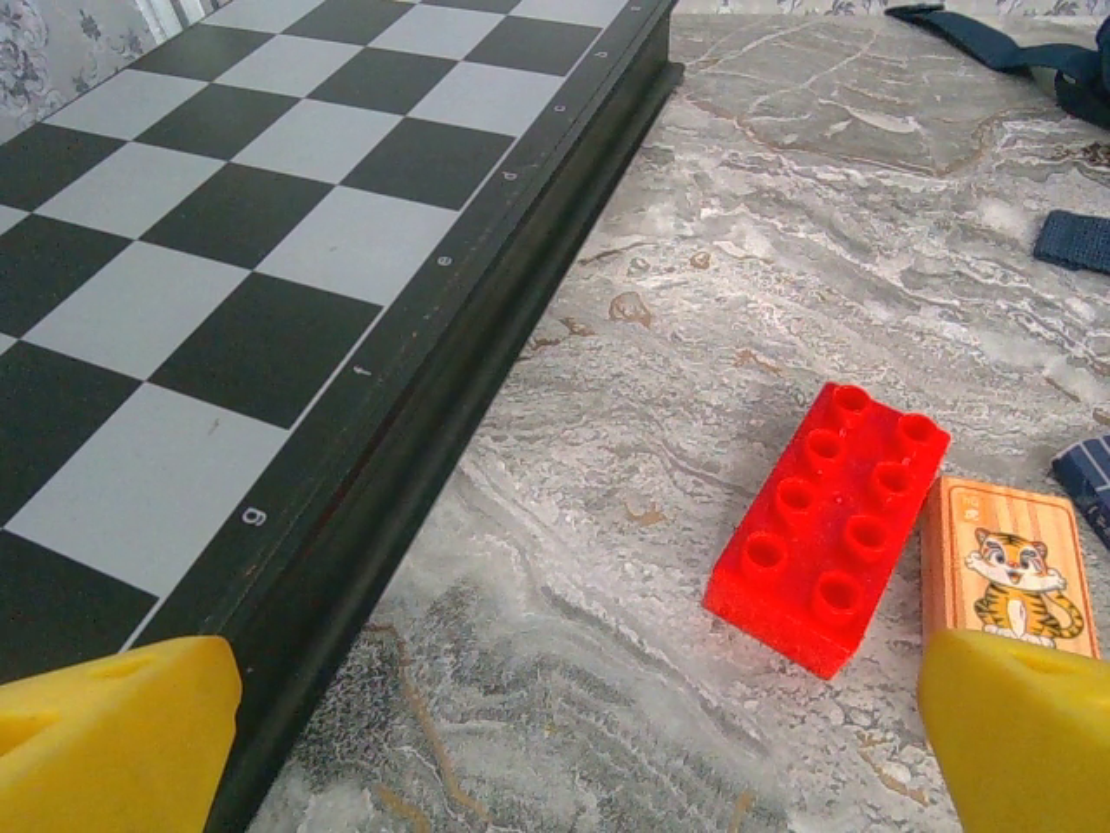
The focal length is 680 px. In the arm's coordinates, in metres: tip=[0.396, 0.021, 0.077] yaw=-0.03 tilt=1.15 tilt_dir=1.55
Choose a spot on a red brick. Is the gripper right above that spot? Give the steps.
Red brick: pixel (831, 521)
Going straight down, the gripper lands at: (579, 775)
Offset right in the image ≈ 0.056 m
Offset up in the image ≈ 0.045 m
Image right, in the arm's axes = (cos(yaw), sin(yaw)) = (cos(-0.03), sin(-0.03)) = (1.000, -0.030)
Image up, in the arm's axes = (-sin(yaw), cos(yaw)) = (0.030, 1.000)
Move = offset right × image right + offset up × image up = 0.056 × (1.000, -0.030) + 0.045 × (0.030, 1.000) = (0.057, 0.043) m
Target = tip + move = (0.396, 0.021) + (0.057, 0.043) = (0.453, 0.064) m
Distance to move = √(0.057² + 0.043²) = 0.071 m
Lined up (within 0.02 m)? 0.071 ≥ 0.02, so no
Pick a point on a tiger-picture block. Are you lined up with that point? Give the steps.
Tiger-picture block: pixel (1008, 573)
Going straight down, the gripper lands at: (579, 775)
Offset right in the image ≈ 0.092 m
Offset up in the image ≈ 0.035 m
Image right, in the arm's axes = (cos(yaw), sin(yaw)) = (cos(-0.03), sin(-0.03)) = (1.000, -0.030)
Image up, in the arm's axes = (-sin(yaw), cos(yaw)) = (0.030, 1.000)
Move = offset right × image right + offset up × image up = 0.092 × (1.000, -0.030) + 0.035 × (0.030, 1.000) = (0.093, 0.032) m
Target = tip + move = (0.396, 0.021) + (0.093, 0.032) = (0.489, 0.053) m
Distance to move = √(0.093² + 0.032²) = 0.098 m
Lined up (within 0.02 m)? 0.098 ≥ 0.02, so no
